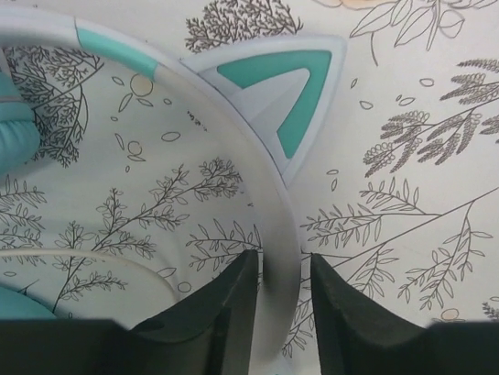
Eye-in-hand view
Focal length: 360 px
The teal ear cup at [15, 112]: left or right of the hand?
left
Along the gripper's pointing direction, would the teal ear cup at [15, 112] lie beyond a 0.015 m advance?
yes
